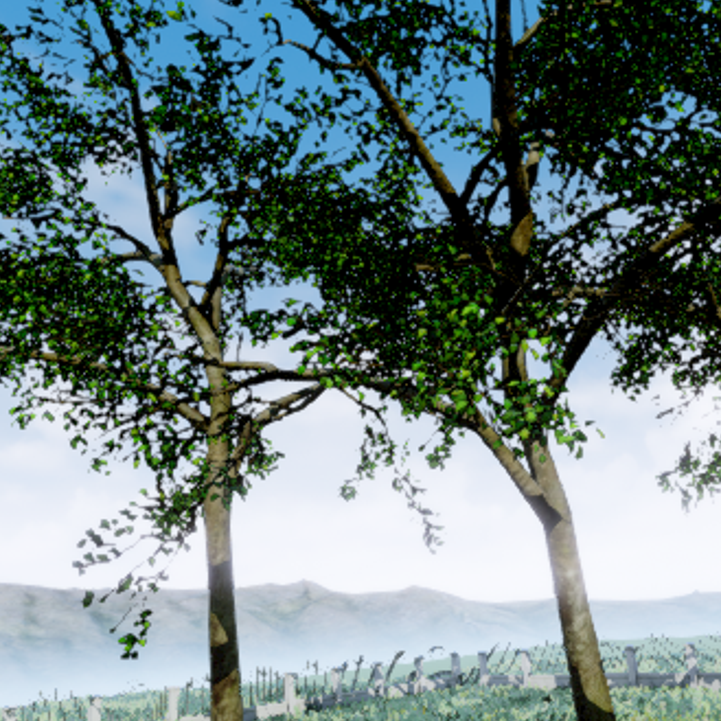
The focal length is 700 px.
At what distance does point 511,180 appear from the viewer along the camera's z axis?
1514cm

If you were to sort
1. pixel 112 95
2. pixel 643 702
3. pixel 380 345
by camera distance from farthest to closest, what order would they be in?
pixel 112 95
pixel 643 702
pixel 380 345

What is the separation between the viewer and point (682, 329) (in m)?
17.4

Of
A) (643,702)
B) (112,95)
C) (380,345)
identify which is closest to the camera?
(380,345)

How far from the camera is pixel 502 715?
26.7 metres

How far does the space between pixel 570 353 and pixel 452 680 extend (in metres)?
33.9

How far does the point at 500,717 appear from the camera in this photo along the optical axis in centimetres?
2675

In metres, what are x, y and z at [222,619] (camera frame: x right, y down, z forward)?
(-4.69, 9.09, 24.18)

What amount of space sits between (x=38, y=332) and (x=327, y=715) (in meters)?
24.9

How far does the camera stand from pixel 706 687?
30.3 meters

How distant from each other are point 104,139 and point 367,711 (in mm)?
27059

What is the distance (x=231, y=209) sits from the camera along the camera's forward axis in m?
28.0

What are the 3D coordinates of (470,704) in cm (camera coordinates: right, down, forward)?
(537, 1669, 3212)

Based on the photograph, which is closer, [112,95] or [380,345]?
[380,345]

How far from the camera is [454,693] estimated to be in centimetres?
3717

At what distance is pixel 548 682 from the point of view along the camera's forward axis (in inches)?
1445

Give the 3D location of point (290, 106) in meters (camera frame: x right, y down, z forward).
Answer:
(-2.22, -8.47, 25.00)

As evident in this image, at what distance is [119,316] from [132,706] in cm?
3574

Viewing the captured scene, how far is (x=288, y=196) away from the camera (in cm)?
2612

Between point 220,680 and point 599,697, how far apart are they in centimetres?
1550

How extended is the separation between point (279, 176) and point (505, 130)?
44.0 ft

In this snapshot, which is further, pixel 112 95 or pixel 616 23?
pixel 112 95
